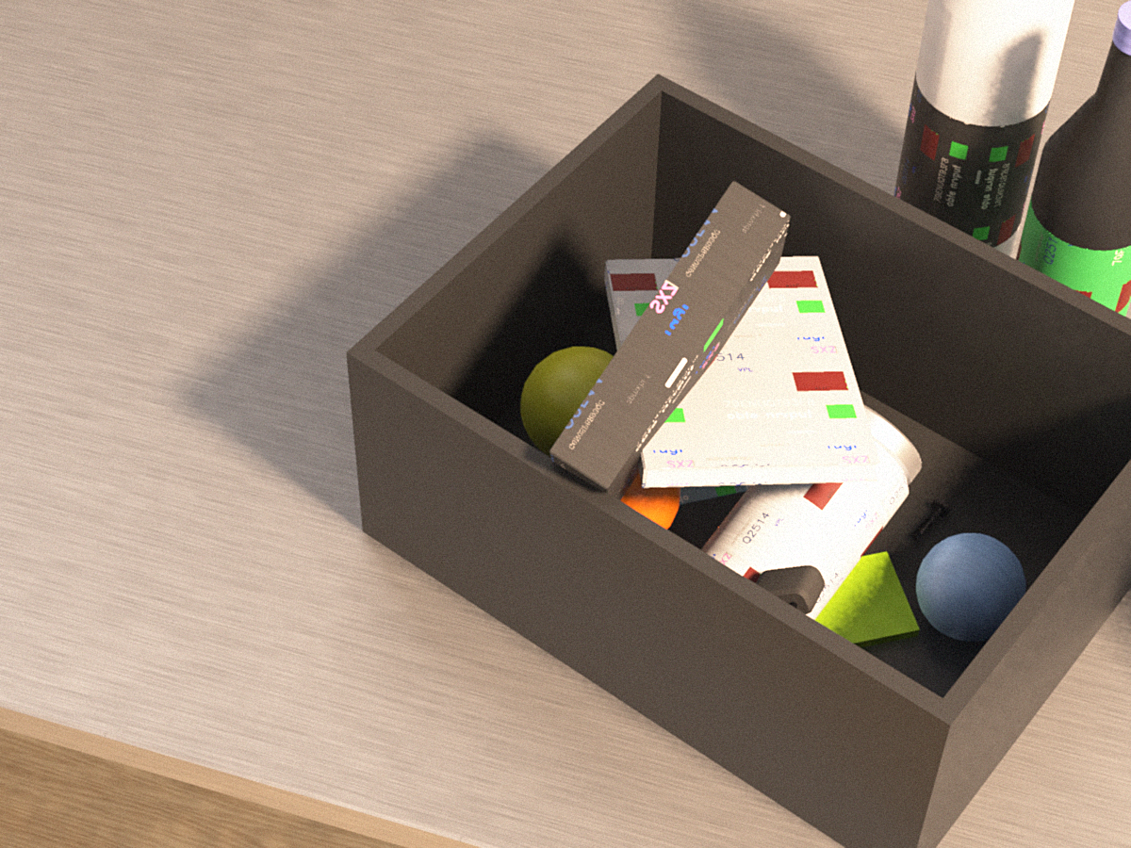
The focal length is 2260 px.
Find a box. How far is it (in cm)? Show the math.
Location: (674, 340)
Edge pixels: (582, 479), (768, 202)
Span in the image = √((768 − 582)² + (479 − 202)²) = 334 px
Actual span ≈ 18.4 cm
Depth = focal length × actual span / span in the image = 2260 × 18.4 / 334 = 124.5 cm
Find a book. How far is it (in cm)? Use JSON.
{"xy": [758, 389], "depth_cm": 129.2}
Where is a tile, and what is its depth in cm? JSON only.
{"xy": [870, 605], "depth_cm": 136.8}
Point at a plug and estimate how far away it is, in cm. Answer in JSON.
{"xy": [794, 585], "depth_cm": 125.8}
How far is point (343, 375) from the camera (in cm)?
149.2
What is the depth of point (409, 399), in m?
1.267
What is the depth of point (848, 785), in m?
1.228
